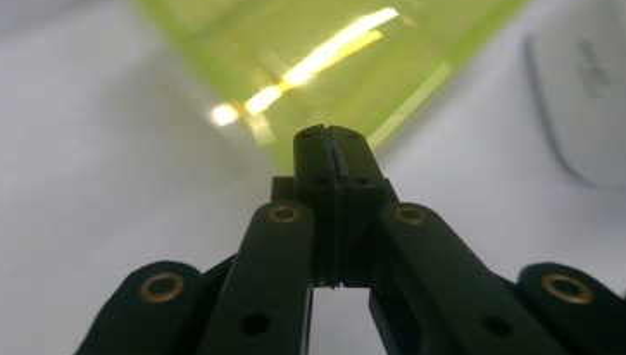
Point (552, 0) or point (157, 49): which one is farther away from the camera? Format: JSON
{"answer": "point (552, 0)"}
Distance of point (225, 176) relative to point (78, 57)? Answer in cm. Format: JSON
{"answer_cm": 8.4}
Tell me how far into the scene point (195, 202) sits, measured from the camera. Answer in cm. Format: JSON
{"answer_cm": 15.9}
